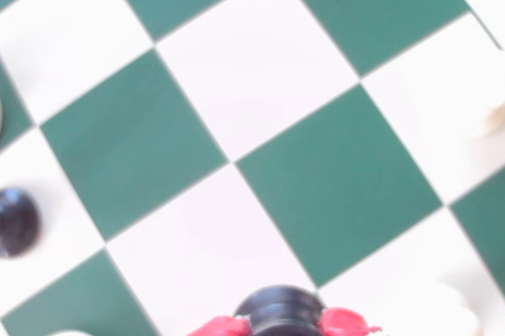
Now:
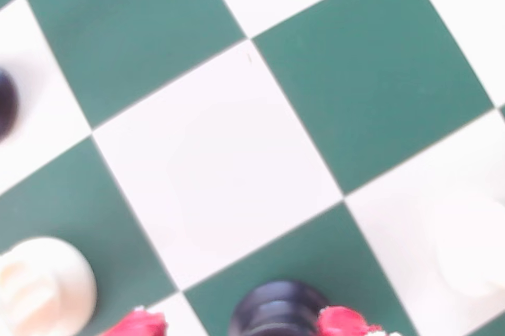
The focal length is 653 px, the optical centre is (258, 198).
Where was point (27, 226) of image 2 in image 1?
[55, 322]
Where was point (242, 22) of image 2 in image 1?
[225, 148]
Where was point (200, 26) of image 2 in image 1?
[188, 154]
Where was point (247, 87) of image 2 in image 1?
[232, 203]
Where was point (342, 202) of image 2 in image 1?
[315, 293]
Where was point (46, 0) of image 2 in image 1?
[58, 131]
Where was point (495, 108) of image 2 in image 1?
[444, 205]
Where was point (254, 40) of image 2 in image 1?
[236, 163]
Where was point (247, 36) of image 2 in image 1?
[230, 160]
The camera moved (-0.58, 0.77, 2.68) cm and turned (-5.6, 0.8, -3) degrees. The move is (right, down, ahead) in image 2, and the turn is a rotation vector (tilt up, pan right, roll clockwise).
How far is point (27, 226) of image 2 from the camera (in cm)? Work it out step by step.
Match in image 1: (55, 322)
Lens distortion: too large to triangulate
Estimated depth ≈ 12.9 cm
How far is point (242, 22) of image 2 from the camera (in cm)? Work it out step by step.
Match in image 1: (225, 148)
Lens distortion: too large to triangulate
Estimated depth ≈ 12.7 cm
